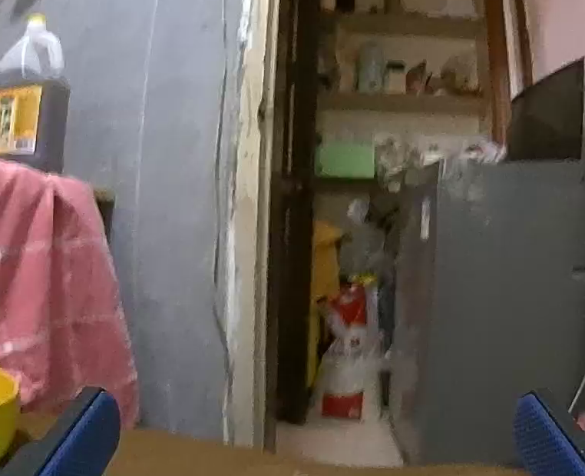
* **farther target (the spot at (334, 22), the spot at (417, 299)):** the spot at (334, 22)
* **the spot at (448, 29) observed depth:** 1.91m
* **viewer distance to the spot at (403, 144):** 1.96m
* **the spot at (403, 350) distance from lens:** 1.35m
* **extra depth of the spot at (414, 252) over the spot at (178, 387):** 0.51m
